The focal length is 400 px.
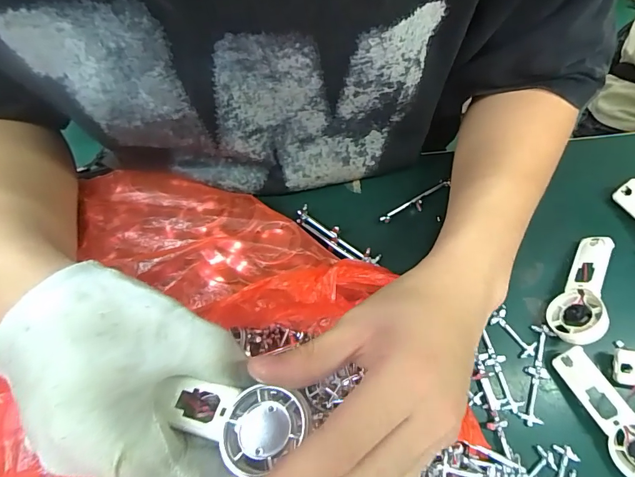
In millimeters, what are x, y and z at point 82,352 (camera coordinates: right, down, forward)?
(-96, 46, 178)

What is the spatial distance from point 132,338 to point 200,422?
5.1 cm

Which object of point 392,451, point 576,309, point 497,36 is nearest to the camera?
point 392,451

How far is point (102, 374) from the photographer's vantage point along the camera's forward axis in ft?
0.57

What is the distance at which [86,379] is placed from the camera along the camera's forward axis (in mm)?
171

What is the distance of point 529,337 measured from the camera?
298 mm

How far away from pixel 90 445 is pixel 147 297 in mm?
62

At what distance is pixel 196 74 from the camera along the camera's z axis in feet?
0.80

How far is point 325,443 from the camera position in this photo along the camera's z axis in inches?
6.15

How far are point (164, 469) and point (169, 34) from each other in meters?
0.21

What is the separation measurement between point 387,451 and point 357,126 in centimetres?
22.7

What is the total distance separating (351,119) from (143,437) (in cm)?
23.3

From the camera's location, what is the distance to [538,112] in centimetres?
27.6

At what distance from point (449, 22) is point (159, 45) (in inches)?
6.68

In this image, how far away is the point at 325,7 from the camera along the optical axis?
21.0 cm

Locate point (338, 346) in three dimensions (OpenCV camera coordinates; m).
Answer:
(0.011, 0.052, 0.198)

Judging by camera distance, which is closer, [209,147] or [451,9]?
[451,9]

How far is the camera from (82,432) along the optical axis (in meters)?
0.17

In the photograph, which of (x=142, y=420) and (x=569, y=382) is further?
(x=569, y=382)

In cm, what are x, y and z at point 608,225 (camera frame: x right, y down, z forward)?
(25.5, -1.2, 32.6)

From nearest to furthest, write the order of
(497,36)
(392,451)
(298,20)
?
(392,451), (298,20), (497,36)

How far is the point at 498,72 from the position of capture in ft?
0.93
